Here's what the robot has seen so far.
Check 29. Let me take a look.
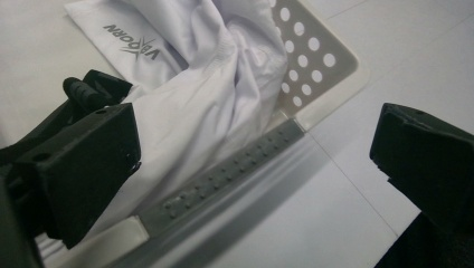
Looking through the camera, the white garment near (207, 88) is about 14.1 cm away.
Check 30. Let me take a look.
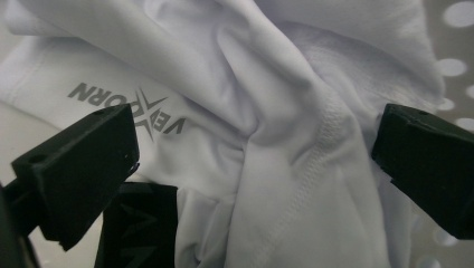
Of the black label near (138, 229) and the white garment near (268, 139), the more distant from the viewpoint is the black label.
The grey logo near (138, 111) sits 12.9 cm from the camera.
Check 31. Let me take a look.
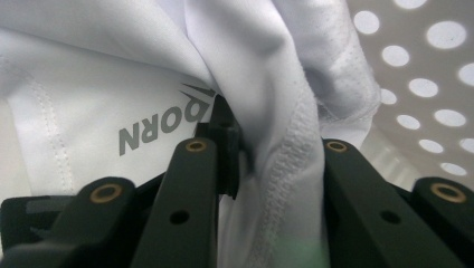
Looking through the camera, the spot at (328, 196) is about 7.2 cm away.
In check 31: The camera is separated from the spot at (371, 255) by 4.9 cm.
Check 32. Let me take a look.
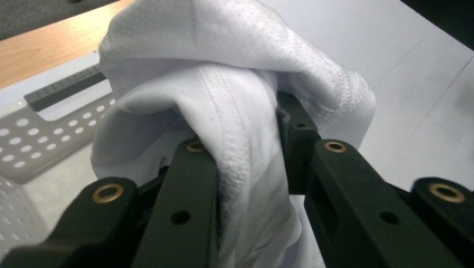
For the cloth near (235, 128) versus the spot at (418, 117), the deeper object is the spot at (418, 117).
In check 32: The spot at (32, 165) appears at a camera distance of 25.9 cm.
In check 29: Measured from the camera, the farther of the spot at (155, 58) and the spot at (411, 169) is the spot at (155, 58).
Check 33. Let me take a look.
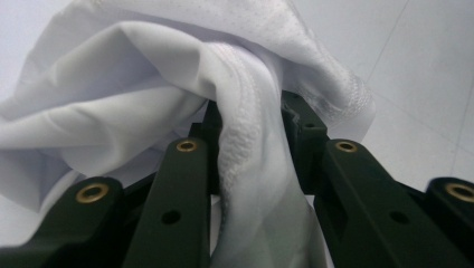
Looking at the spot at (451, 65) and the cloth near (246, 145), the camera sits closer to the cloth near (246, 145).
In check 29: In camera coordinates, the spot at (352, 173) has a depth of 20.2 cm.
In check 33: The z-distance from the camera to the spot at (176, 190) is 6.1 cm.
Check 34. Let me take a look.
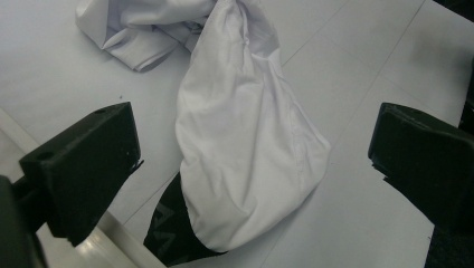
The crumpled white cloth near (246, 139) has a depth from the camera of 16.6 cm.
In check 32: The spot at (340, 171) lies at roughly 6.9 cm from the camera.
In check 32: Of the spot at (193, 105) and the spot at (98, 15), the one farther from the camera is the spot at (98, 15).
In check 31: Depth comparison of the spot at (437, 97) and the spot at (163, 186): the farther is the spot at (437, 97).
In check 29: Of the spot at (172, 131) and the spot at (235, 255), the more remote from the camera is the spot at (235, 255).
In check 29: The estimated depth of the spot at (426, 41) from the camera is 29.6 cm.
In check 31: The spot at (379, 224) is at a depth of 5.3 cm.
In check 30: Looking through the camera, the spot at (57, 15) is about 10.2 cm away.
